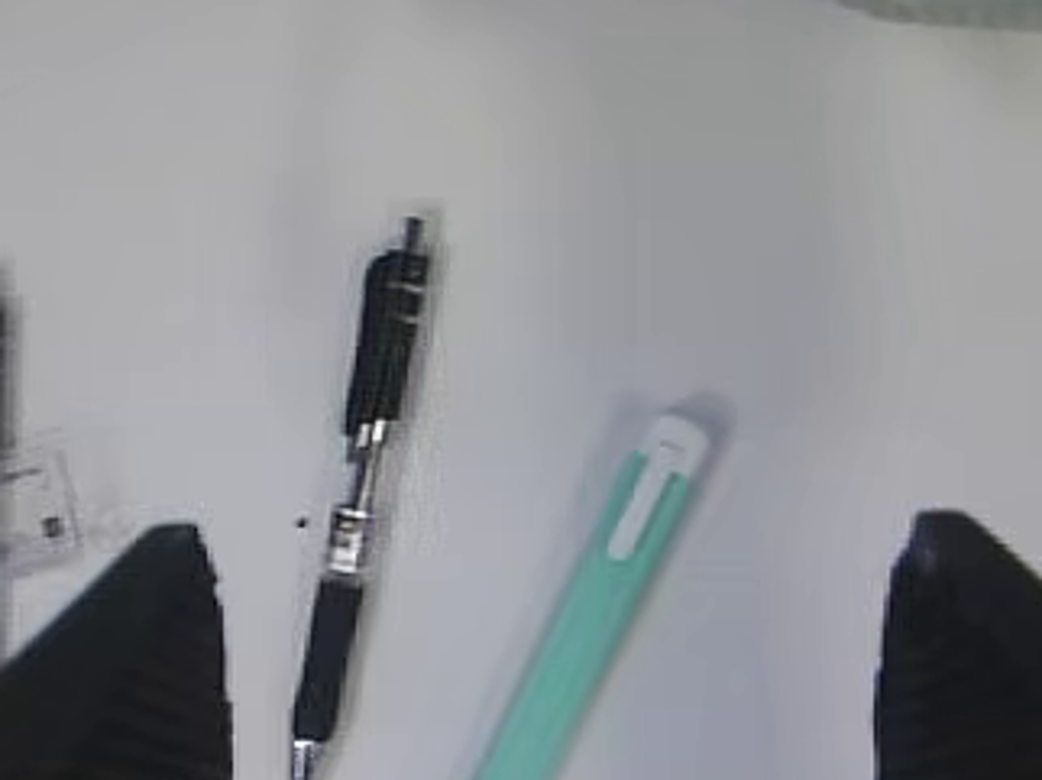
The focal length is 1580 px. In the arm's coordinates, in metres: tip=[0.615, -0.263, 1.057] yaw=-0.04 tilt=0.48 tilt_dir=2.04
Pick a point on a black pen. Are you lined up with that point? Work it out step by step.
Black pen: at (396, 279)
Going straight down, the gripper lands at: (788, 325)
Gap right in the image ≈ -0.095 m
Gap up in the image ≈ 0.010 m
Image right, in the arm's axes = (cos(yaw), sin(yaw)) = (cos(-0.04), sin(-0.04)) = (0.999, -0.040)
Image up, in the arm's axes = (-sin(yaw), cos(yaw)) = (0.040, 0.999)
Move = gap right × image right + gap up × image up = -0.095 × (0.999, -0.040) + 0.010 × (0.040, 0.999) = (-0.095, 0.014) m
Goal = tip + move = (0.615, -0.263) + (-0.095, 0.014) = (0.520, -0.249) m
Length of the move = √((-0.095)² + 0.014²) = 0.096 m
Lined up (within 0.02 m)? 0.096 ≥ 0.02, so no
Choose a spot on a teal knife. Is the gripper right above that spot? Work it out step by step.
Teal knife: at (655, 487)
Going straight down, the gripper lands at: (788, 325)
Gap right in the image ≈ -0.030 m
Gap up in the image ≈ -0.037 m
Image right, in the arm's axes = (cos(yaw), sin(yaw)) = (cos(-0.04), sin(-0.04)) = (0.999, -0.040)
Image up, in the arm's axes = (-sin(yaw), cos(yaw)) = (0.040, 0.999)
Move = gap right × image right + gap up × image up = -0.030 × (0.999, -0.040) + (-0.037) × (0.040, 0.999) = (-0.031, -0.036) m
Goal = tip + move = (0.615, -0.263) + (-0.031, -0.036) = (0.584, -0.299) m
Length of the move = √((-0.031)² + (-0.036)²) = 0.048 m
Lined up (within 0.02 m)? 0.048 ≥ 0.02, so no
